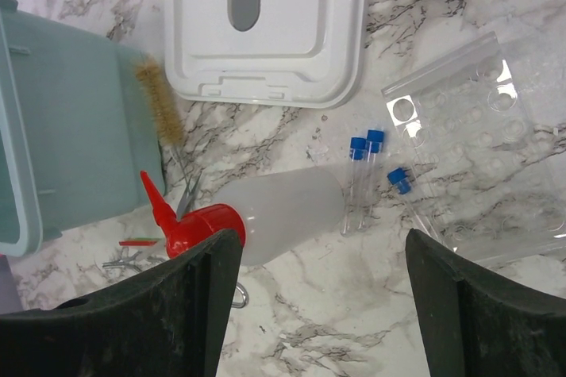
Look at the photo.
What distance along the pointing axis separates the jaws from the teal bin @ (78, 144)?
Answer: 14.5 cm.
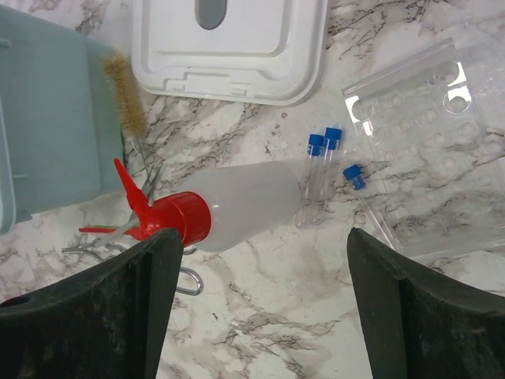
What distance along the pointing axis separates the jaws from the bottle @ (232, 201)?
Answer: 6.2 cm.
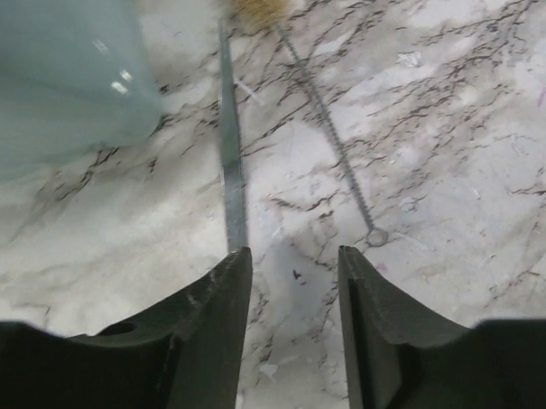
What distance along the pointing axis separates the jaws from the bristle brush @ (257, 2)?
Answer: 11.0 cm.
